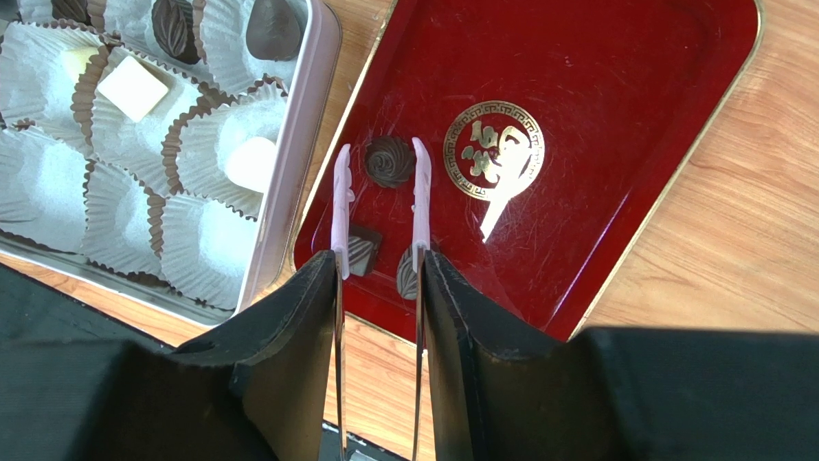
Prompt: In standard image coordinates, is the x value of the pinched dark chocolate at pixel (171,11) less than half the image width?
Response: Yes.

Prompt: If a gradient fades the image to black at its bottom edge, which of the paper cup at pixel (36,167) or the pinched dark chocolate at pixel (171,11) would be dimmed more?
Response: The paper cup.

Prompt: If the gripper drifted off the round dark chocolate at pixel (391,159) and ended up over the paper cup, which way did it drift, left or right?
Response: Left.

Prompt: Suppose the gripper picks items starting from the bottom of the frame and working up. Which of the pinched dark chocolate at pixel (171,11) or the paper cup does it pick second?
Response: The pinched dark chocolate.

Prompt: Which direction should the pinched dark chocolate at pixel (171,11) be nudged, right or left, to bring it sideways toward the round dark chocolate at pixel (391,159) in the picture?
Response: Right.

